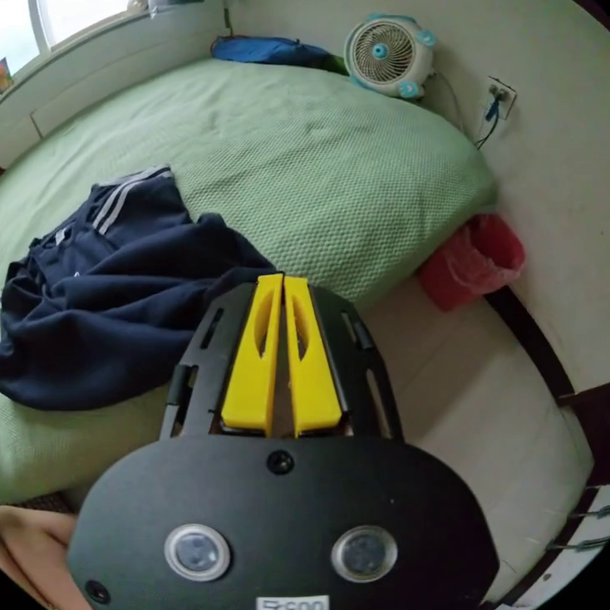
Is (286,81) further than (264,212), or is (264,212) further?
(286,81)

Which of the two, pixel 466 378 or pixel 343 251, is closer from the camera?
pixel 343 251

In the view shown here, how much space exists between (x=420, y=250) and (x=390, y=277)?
0.236ft

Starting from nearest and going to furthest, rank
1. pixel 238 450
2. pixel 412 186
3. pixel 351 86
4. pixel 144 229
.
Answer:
pixel 238 450 < pixel 144 229 < pixel 412 186 < pixel 351 86

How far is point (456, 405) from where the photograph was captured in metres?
0.633

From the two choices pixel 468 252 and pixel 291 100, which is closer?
pixel 291 100

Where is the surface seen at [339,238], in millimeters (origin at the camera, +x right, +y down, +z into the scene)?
(42, -79, 269)

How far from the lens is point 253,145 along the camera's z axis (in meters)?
0.323

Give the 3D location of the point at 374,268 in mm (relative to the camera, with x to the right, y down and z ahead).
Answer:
(86, -44, 280)

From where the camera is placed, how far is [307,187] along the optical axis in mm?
293

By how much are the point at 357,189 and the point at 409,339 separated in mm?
554

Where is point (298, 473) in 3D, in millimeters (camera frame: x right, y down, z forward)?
(-1, 38, 46)

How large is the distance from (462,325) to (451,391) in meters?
0.236

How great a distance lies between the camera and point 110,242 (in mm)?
223

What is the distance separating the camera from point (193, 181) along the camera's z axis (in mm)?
281

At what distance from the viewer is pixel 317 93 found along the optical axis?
0.411 m

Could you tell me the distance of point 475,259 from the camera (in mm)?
489

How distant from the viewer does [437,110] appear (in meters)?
0.466

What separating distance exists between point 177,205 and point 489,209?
25.86 inches

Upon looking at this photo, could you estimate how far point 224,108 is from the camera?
0.389 m

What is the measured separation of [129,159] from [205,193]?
24.0 cm

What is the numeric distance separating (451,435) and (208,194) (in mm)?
888

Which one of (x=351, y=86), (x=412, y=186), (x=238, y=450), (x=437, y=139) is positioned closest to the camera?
(x=238, y=450)
